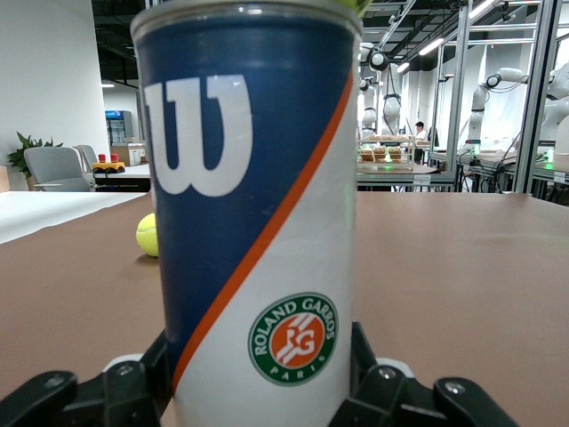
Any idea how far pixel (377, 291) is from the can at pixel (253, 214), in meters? ~0.341 m
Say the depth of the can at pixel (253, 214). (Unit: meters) ~0.099 m
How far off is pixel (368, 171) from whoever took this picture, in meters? ~1.828 m
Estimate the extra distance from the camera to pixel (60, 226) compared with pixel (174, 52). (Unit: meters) ~0.629 m
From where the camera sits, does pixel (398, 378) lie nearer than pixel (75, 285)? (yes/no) yes
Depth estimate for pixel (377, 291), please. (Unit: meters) ~0.407 m
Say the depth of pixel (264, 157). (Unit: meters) ~0.096 m
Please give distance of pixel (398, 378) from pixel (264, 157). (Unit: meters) ~0.080 m
